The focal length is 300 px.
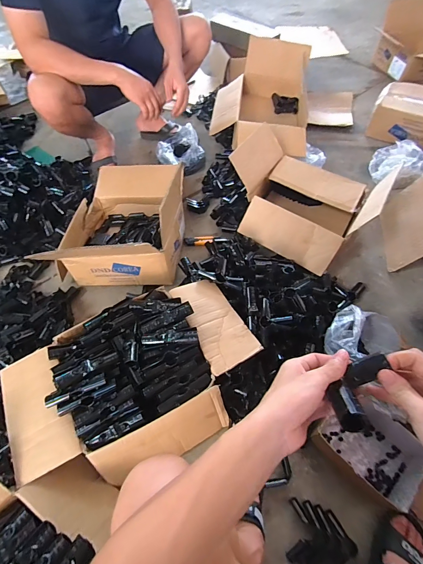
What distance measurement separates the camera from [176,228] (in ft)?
3.117

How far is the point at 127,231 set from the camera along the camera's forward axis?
1.016 m

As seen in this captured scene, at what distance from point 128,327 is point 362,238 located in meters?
0.841

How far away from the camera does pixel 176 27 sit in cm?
108.5

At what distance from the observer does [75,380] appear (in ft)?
2.101

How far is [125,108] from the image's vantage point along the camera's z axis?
160.8cm

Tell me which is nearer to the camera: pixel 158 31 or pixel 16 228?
pixel 16 228

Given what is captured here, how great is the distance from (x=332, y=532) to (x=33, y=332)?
0.858 meters

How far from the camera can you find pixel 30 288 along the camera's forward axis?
1.021m

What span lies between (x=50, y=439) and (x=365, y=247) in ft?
3.497

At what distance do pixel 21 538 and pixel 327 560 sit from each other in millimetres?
592

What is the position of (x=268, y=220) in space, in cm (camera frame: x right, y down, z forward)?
(18.2, -19.7, 97.2)

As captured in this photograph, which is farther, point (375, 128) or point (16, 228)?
point (375, 128)

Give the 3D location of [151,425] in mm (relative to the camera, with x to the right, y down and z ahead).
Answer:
(-135, 320, 675)

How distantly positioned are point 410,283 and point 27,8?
1459 millimetres

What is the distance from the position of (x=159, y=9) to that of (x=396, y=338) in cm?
133.0

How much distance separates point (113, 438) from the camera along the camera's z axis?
2.083 ft

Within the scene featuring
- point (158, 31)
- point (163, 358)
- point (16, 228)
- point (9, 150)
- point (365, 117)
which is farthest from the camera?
point (365, 117)

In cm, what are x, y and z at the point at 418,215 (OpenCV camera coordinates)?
(69.5, -22.3, 101.6)

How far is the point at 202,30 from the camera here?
116.2 centimetres

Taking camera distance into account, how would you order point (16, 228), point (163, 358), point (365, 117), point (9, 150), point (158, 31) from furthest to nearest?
point (365, 117), point (9, 150), point (158, 31), point (16, 228), point (163, 358)

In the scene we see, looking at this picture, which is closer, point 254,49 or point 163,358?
point 163,358

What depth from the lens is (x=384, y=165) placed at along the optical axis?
1.187 m
